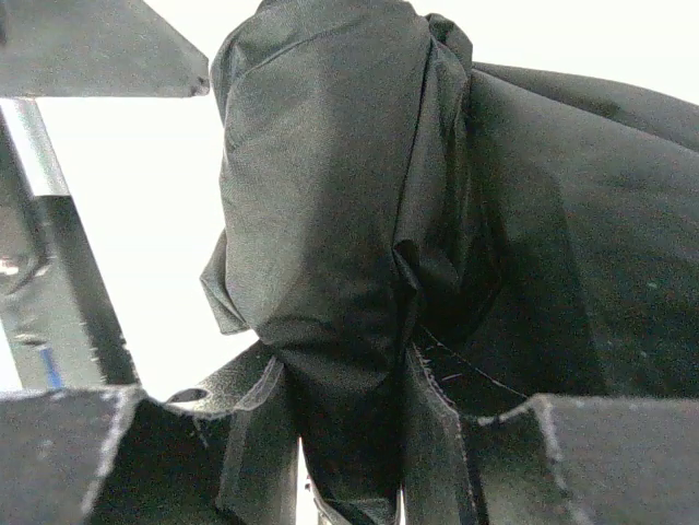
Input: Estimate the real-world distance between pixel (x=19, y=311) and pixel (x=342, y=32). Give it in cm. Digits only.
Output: 32.7
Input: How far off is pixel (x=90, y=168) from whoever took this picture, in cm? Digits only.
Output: 26.9
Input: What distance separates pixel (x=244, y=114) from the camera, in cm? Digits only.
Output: 10.2
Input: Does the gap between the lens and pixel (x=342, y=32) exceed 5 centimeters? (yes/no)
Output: Yes
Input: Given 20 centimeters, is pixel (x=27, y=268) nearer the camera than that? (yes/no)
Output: No
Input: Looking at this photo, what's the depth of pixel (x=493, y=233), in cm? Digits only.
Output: 12.5
